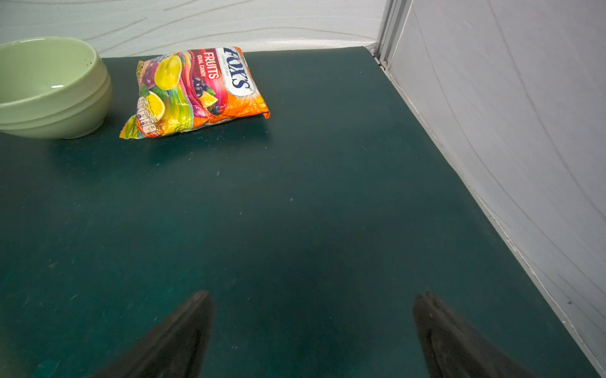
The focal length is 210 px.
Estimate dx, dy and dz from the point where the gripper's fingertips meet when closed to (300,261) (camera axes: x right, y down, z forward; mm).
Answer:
(-11, 14, 98)

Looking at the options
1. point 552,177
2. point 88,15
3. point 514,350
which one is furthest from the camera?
point 88,15

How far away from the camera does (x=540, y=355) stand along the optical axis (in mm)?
169

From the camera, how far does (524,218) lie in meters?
0.257

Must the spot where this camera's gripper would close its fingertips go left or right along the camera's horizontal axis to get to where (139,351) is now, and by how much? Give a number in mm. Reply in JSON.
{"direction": "left", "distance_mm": 49}

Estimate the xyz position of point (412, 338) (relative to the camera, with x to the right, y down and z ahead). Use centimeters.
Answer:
(8.1, 11.2, 16.7)

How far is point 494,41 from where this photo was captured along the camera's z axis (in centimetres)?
26.1

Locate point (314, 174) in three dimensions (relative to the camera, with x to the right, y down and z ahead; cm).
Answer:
(0.8, -1.2, 24.7)

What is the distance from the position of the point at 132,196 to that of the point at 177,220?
0.187ft

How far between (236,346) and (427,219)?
0.687 feet

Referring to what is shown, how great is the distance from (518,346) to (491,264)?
0.201ft

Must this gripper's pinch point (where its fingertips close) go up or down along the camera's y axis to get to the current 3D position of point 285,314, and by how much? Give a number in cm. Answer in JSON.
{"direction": "down", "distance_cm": 4.5}

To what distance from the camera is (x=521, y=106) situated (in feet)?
0.799

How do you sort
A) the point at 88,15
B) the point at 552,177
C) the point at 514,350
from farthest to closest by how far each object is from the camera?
the point at 88,15 → the point at 552,177 → the point at 514,350

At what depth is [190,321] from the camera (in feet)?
0.246

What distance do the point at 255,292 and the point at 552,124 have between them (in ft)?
1.090

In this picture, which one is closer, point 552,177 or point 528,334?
point 528,334

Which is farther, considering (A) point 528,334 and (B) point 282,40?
(B) point 282,40

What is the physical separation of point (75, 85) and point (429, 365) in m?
0.339

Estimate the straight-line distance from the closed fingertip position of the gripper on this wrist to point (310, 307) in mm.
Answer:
89

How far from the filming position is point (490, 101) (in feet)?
0.904

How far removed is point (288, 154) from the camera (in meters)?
0.261

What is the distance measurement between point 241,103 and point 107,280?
0.664 ft

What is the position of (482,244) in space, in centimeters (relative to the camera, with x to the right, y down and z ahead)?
(17.7, 5.7, 21.7)

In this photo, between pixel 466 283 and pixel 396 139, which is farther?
pixel 396 139

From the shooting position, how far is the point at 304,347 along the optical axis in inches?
6.23

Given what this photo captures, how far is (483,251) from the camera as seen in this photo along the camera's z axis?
0.699 ft
